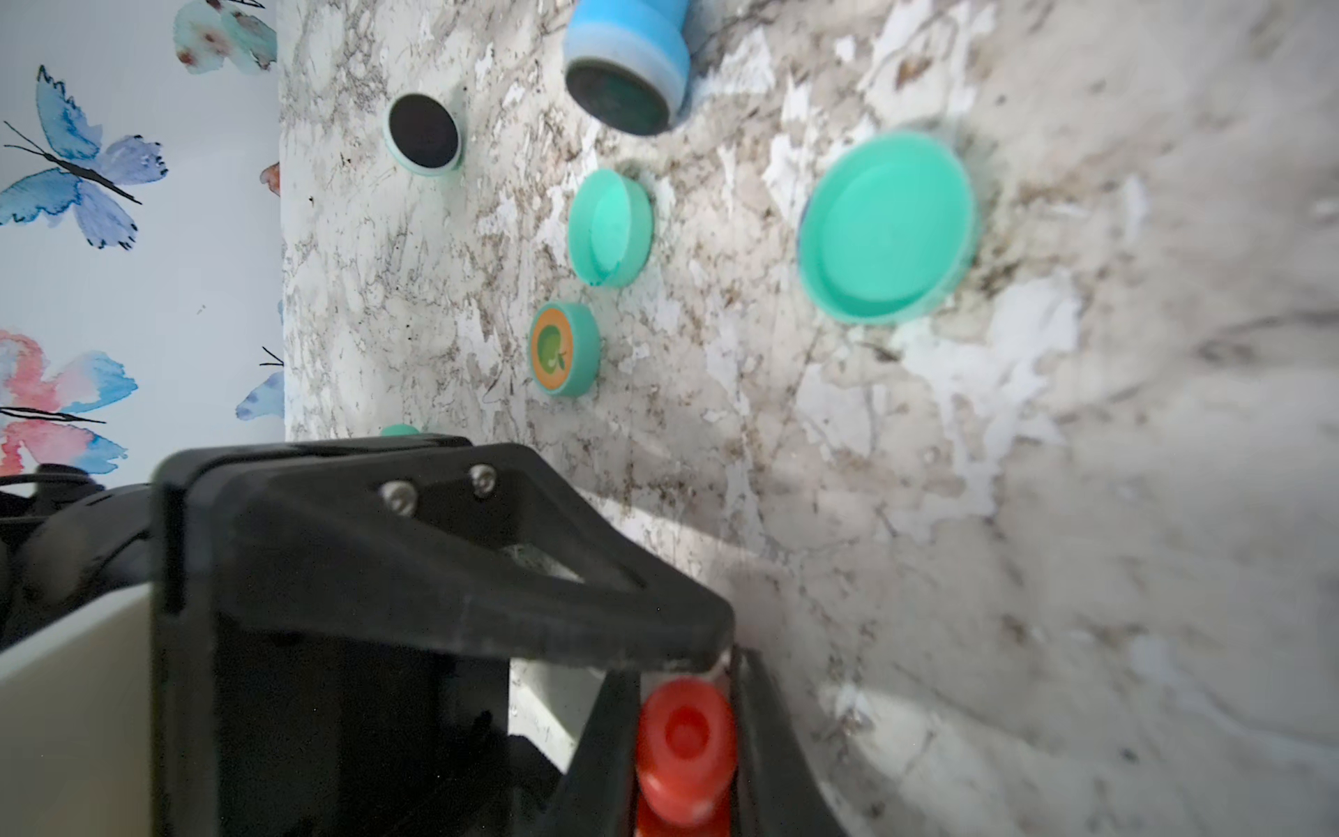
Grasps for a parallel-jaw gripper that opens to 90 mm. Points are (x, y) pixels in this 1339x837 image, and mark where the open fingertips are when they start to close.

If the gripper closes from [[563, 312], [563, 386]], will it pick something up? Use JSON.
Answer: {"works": false, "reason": "too_narrow"}

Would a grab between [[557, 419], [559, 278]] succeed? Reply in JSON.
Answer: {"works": true}

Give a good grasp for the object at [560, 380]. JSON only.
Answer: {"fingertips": [[543, 299], [596, 406]]}

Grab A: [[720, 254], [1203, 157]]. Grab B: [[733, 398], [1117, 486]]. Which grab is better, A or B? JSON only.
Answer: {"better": "A", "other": "misses"}

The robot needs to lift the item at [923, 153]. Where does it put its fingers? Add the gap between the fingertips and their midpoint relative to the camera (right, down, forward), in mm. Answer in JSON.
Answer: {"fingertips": [[801, 369], [1001, 70]], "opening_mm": 48, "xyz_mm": [35, -26, 77]}

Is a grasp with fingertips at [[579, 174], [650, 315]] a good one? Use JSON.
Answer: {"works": true}

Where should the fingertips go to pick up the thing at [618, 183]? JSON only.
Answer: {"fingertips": [[544, 254], [718, 199]]}

